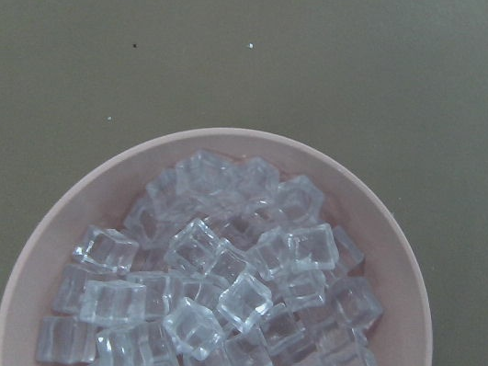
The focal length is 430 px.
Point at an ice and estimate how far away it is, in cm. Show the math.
Location: (66, 338)
Edge pixels: (39, 337), (93, 343)
Size in the image = √((93 - 39)² + (343 - 337)²) = 54 px
Physical size ≈ 2.5 cm
Distance from the camera = focal length · physical size / size in the image = 430 · 2.5 / 54 = 19.9 cm
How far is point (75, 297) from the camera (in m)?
0.21
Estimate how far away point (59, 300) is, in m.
0.21
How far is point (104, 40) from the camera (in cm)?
29.4
